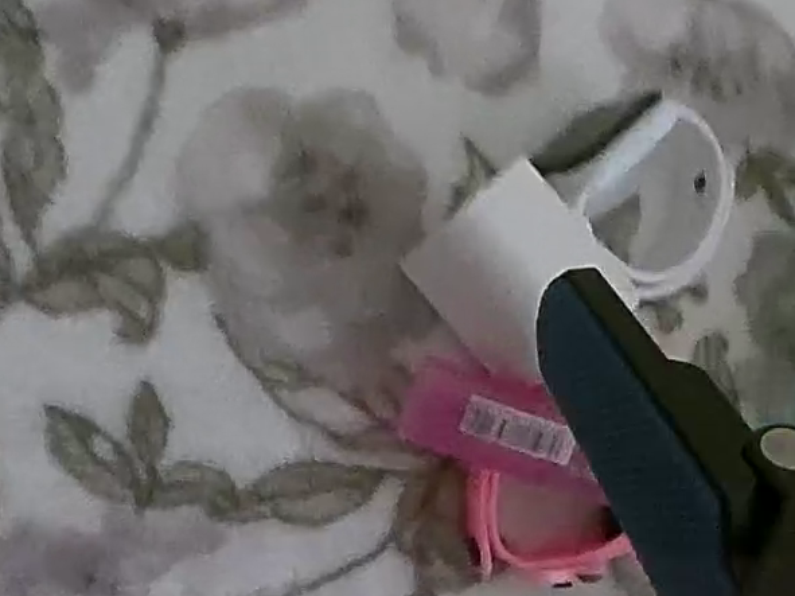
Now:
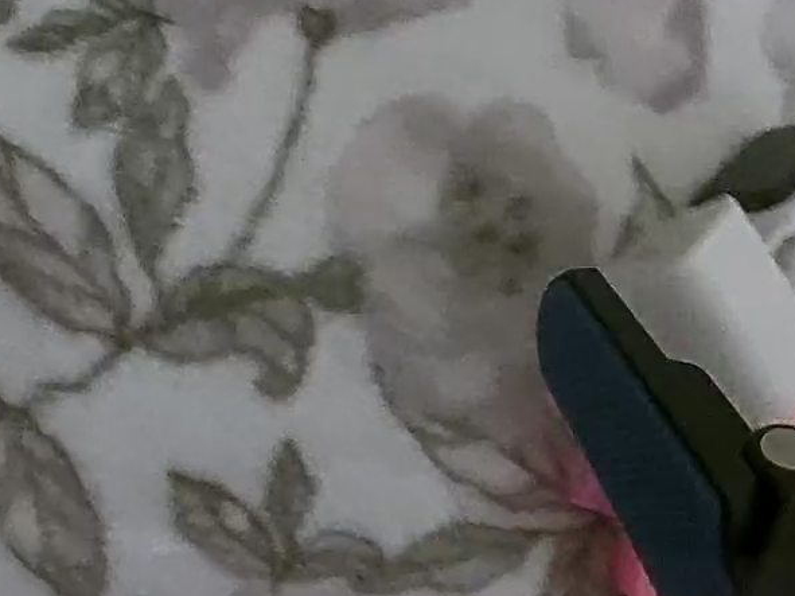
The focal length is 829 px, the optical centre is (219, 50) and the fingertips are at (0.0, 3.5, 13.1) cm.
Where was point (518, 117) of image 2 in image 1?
[350, 103]
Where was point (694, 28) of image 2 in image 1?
[527, 19]
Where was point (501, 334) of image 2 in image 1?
[336, 291]
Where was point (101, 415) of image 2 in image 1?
out of view
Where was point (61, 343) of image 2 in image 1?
out of view
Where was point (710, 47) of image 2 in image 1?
[544, 35]
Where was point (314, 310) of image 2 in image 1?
[165, 268]
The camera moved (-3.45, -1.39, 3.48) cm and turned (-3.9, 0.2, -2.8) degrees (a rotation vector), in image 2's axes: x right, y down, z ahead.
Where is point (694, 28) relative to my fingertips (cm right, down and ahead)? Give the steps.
Match in image 1: (527, 19)
Lens distortion: too large to triangulate
Depth ≈ 18.5 cm
Right of the camera ≈ 12.0 cm
Down from the camera ≈ -0.5 cm
Offset = (right, down, depth) - fingertips = (12.0, -0.5, 18.5) - (0.0, 3.5, 13.1) = (12.0, -4.0, 5.4) cm
Between the fingers? no
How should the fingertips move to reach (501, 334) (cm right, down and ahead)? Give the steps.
Match in image 1: (336, 291)
Lens distortion: too large to triangulate
Depth ≈ 15.9 cm
Right of the camera ≈ 5.9 cm
Down from the camera ≈ 5.9 cm
Offset = (right, down, depth) - fingertips = (5.9, 5.9, 15.9) - (0.0, 3.5, 13.1) = (5.9, 2.4, 2.8) cm
Between the fingers? no
